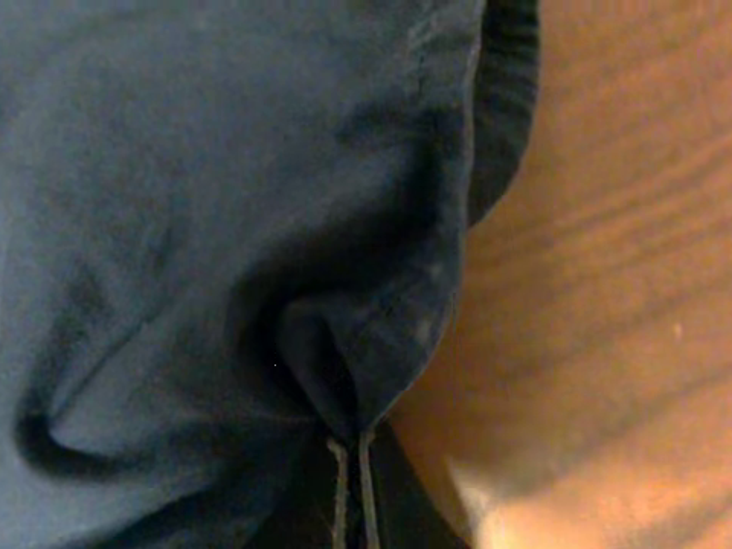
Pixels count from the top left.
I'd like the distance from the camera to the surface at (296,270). about 11.5 cm
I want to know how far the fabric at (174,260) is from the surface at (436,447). about 7.7 cm
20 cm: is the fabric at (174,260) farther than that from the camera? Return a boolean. false
